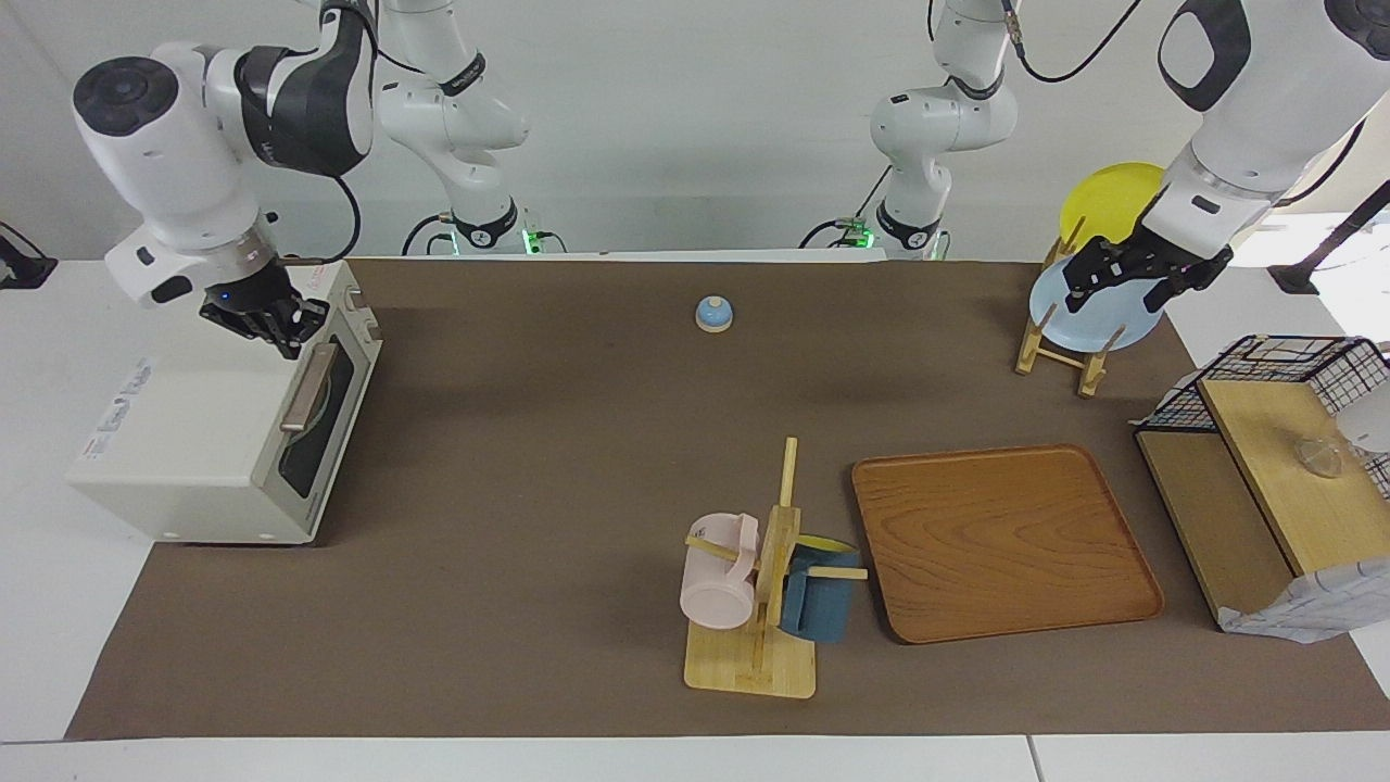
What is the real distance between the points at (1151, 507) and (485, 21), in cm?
158.3
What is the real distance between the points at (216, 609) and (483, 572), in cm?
33.6
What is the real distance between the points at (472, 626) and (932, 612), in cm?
59.3
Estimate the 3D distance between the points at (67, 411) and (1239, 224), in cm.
150.6
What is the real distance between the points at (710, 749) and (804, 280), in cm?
78.2
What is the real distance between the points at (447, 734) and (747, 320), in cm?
75.4
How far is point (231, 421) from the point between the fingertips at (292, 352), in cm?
10.6
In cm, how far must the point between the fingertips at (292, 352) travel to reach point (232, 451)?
12.8
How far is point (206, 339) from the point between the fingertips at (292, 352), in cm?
16.2
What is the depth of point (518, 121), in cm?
109.9
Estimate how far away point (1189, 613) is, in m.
0.881
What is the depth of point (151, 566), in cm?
88.7
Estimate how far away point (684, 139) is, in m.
1.744
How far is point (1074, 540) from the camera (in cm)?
93.1
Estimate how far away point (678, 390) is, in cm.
107.6
